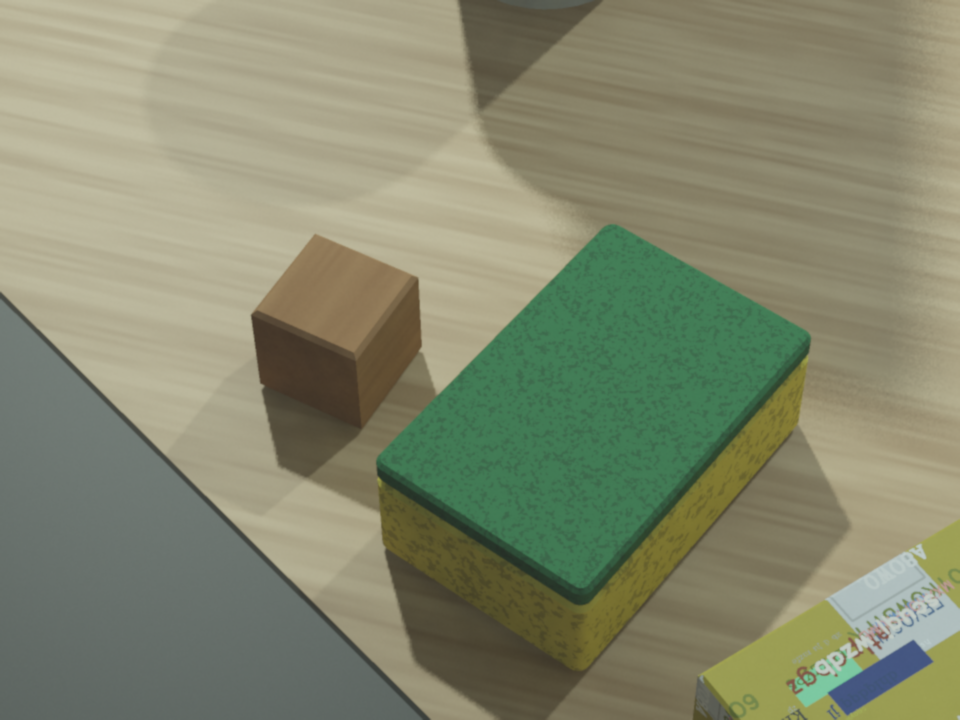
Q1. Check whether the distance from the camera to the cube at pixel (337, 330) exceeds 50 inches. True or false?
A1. false

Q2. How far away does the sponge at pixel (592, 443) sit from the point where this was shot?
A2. That's 20.2 inches.

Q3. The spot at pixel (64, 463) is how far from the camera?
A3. I'd estimate 21.2 inches.

